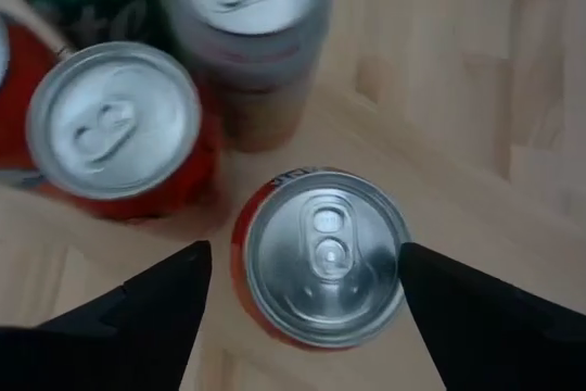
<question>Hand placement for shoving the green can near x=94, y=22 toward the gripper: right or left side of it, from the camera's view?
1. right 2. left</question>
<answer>2.</answer>
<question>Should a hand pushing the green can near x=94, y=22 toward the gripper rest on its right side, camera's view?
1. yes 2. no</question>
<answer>2.</answer>
